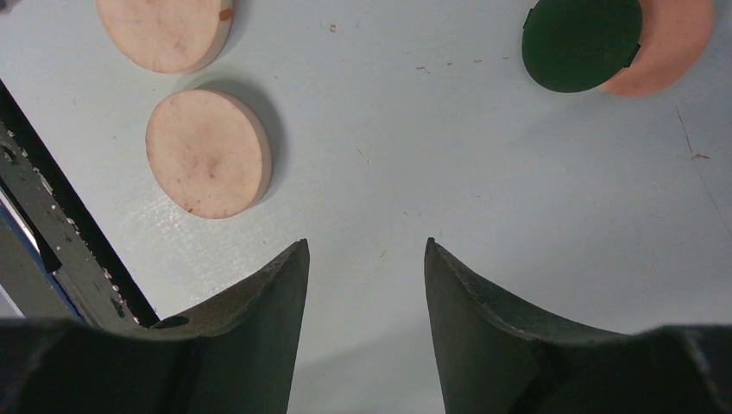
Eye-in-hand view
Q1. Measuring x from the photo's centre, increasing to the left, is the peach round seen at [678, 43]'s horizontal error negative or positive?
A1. negative

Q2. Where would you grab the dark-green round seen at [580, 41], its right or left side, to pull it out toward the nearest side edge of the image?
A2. right

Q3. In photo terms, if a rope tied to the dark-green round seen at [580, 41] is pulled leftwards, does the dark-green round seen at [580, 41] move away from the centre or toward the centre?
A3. toward the centre

